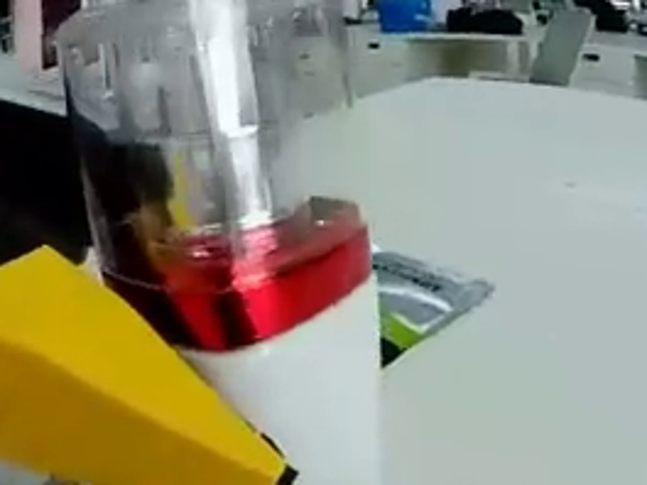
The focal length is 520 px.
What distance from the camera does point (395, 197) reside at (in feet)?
1.557

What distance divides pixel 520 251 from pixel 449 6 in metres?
2.865

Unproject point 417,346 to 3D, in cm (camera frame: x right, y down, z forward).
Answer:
(5.1, 5.5, 27.2)

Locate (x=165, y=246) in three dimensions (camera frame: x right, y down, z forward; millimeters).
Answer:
(-22, 0, 69)

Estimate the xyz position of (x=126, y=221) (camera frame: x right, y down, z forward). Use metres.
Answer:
(-0.028, -0.003, 0.071)

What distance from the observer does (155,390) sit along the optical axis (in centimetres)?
5.8

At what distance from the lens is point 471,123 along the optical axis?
70.3cm

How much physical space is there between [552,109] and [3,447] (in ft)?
2.865

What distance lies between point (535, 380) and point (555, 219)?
202mm

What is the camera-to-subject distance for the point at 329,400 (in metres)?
0.077

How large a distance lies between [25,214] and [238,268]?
7.1cm

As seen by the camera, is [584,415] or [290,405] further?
[584,415]

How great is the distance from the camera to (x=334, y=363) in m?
0.077

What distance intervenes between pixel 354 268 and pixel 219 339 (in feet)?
0.074

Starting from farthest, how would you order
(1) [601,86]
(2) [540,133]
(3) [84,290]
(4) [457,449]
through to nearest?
(1) [601,86] → (2) [540,133] → (4) [457,449] → (3) [84,290]

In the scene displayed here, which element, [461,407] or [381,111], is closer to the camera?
[461,407]

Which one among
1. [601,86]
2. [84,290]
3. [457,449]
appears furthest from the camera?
[601,86]

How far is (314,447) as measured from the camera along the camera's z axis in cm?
7.8

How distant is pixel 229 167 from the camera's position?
6.7 cm

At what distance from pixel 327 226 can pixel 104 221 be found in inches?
1.31

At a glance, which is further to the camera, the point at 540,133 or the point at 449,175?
the point at 540,133

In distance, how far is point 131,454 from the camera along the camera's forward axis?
0.187 feet

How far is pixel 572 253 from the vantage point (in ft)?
1.126
